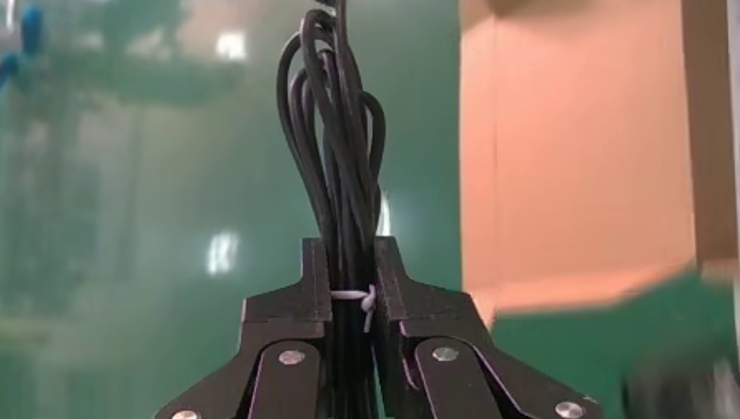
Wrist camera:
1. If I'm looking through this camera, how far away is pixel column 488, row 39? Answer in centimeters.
59.6cm
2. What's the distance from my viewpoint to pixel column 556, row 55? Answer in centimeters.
53.9cm
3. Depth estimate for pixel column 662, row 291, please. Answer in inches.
20.0in
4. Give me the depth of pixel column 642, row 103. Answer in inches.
19.0in
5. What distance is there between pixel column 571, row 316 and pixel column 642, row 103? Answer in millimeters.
167mm
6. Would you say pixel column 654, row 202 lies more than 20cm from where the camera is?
yes
